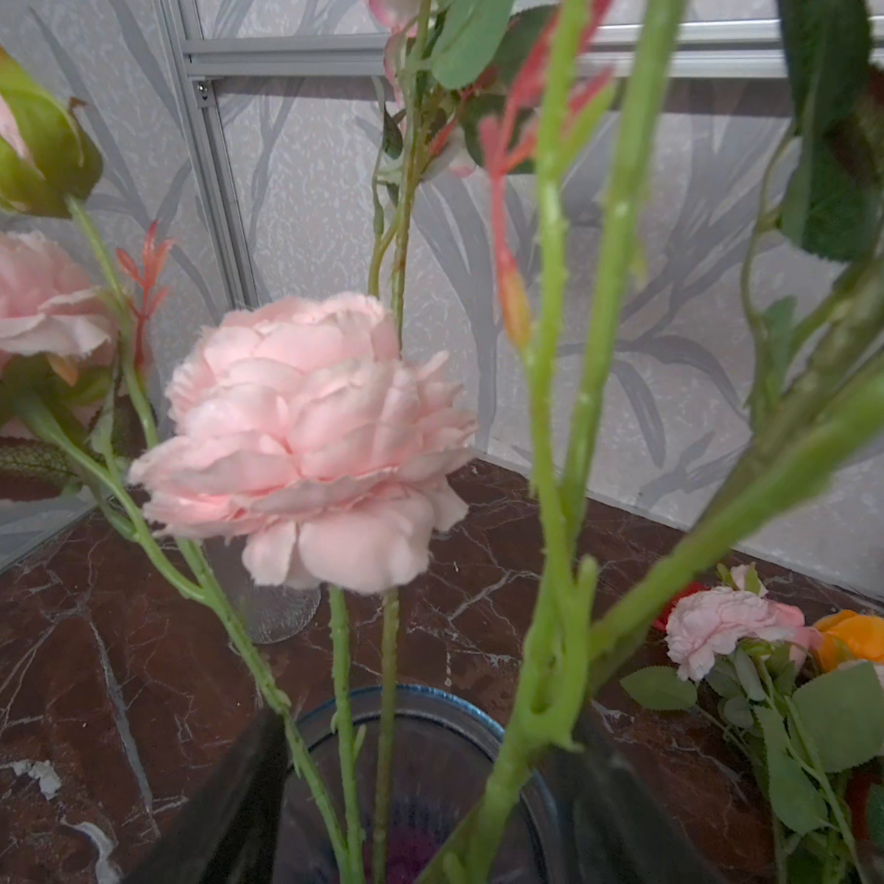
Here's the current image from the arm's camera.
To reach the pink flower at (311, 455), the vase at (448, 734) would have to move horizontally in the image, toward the left.
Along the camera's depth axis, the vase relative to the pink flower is farther.
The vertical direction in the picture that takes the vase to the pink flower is up.
